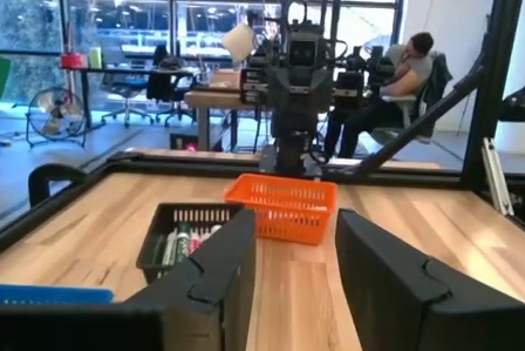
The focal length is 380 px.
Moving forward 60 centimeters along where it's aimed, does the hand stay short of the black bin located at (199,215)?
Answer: no
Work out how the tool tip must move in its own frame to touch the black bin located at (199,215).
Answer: left by 96 millimeters, down by 183 millimeters, forward by 353 millimeters
